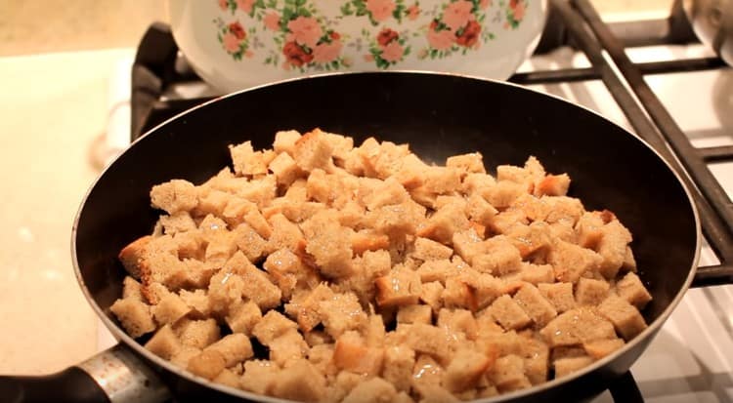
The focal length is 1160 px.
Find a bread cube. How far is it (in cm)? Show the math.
Pixel: (577, 328)
Endpoints: (539, 332), (612, 324)
Size in pixels = √((612 − 539)² + (332 − 324)²) = 73 px
True size ≈ 2.8 cm
Distance from the camera = focal length × true size ÷ size in pixels = 1160 × 2.8 ÷ 73 = 44.5 cm
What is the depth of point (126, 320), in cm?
45.3
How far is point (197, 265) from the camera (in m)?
0.484
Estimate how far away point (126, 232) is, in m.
0.506
